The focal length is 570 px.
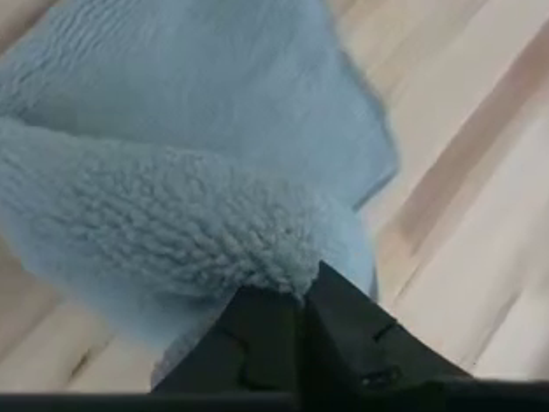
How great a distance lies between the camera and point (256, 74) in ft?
0.730

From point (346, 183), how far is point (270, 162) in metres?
0.046

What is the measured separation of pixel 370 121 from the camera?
0.268 meters

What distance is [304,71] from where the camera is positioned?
9.33 inches

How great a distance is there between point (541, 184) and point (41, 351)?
1.044ft

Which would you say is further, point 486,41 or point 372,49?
point 486,41

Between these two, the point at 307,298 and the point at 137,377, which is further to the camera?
the point at 137,377

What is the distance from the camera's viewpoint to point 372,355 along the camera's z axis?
0.225ft

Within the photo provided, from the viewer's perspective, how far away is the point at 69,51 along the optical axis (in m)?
0.174

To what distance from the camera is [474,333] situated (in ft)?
1.176

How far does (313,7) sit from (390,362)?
19.6 centimetres

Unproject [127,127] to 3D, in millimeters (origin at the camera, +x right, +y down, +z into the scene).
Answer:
(-51, -27, 192)

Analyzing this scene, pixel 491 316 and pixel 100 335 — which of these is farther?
pixel 491 316

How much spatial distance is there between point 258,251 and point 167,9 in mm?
125

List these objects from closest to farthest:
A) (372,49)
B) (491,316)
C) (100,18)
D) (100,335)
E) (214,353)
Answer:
(214,353)
(100,18)
(100,335)
(372,49)
(491,316)

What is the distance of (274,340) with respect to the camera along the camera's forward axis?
73mm

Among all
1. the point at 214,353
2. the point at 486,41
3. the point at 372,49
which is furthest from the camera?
the point at 486,41

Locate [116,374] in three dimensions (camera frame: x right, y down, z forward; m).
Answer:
(-0.060, 0.063, 0.212)

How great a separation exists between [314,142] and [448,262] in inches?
5.03

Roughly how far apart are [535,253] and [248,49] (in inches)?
10.34

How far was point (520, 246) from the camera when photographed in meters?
0.374

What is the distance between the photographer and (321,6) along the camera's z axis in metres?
0.240

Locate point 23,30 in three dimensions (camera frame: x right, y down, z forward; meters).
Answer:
(-0.079, -0.055, 0.170)
